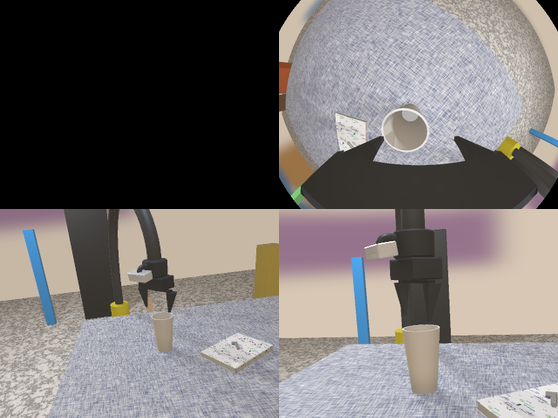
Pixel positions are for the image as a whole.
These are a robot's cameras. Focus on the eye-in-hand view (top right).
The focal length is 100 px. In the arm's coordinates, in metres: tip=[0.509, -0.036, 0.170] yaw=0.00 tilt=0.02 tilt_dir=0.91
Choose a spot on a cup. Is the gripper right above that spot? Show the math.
Cup: at (405, 128)
Going straight down, the gripper lands at: (418, 114)
Offset right in the picture ≈ -0.027 m
Offset up in the picture ≈ -0.020 m
Picture right, in the arm's axes = (cos(yaw), sin(yaw)) = (cos(0.00), sin(0.00)) = (1.000, 0.000)
Picture up, in the arm's axes = (-sin(yaw), cos(yaw)) = (0.000, 1.000)
Move = offset right × picture right + offset up × picture up = -0.027 × (1.000, 0.000) + (-0.020) × (0.000, 1.000) = (-0.027, -0.020) m
New position = tip + move = (0.509, -0.036) + (-0.027, -0.020) = (0.482, -0.056) m
Distance to move = √((-0.027)² + (-0.020)²) = 0.034 m
Lined up (within 0.02 m)? 0.034 ≥ 0.02, so no
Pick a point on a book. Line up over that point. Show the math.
Book: at (351, 131)
Going straight down, the gripper lands at: (418, 114)
Offset right in the picture ≈ -0.193 m
Offset up in the picture ≈ -0.050 m
Picture right, in the arm's axes = (cos(yaw), sin(yaw)) = (cos(0.00), sin(0.00)) = (1.000, 0.000)
Picture up, in the arm's axes = (-sin(yaw), cos(yaw)) = (0.000, 1.000)
Move = offset right × picture right + offset up × picture up = -0.193 × (1.000, 0.000) + (-0.050) × (0.000, 1.000) = (-0.193, -0.050) m
New position = tip + move = (0.509, -0.036) + (-0.193, -0.050) = (0.316, -0.086) m
Distance to move = √((-0.193)² + (-0.050)²) = 0.199 m
Lined up to begin with (within 0.02 m)? 0.199 ≥ 0.02, so no
